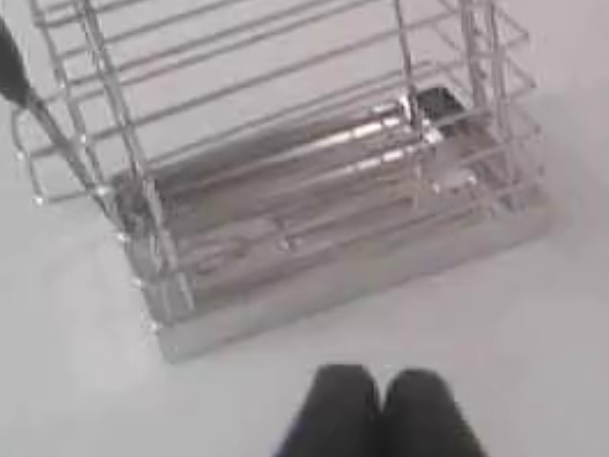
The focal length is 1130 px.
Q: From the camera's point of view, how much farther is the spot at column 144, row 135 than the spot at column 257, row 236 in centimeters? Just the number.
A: 8.5
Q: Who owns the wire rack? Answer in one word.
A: Unknown
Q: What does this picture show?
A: A silver wire rack with a metal tray at its base sits on a pale surface, with two dark gripper fingertips at the bottom edge and a dark-ended rod at the left.
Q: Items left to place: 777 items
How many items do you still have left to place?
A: There are 777 items left to place.
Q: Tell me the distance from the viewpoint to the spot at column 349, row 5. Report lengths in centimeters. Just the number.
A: 57.5
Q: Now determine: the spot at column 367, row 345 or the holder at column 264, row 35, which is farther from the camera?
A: holder at column 264, row 35
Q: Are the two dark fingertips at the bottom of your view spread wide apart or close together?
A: They are close together, with only a narrow gap between their tips.
